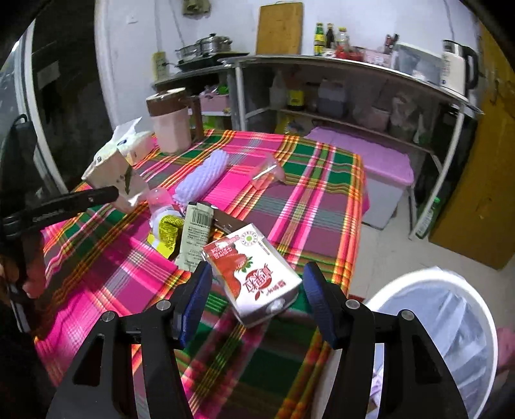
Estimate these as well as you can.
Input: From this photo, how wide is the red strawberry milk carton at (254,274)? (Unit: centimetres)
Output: 5.0
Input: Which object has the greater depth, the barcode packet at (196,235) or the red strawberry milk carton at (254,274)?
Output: barcode packet
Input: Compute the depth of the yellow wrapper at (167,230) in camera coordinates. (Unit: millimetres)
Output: 191
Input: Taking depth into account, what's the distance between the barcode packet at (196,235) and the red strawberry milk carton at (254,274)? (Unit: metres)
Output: 0.084
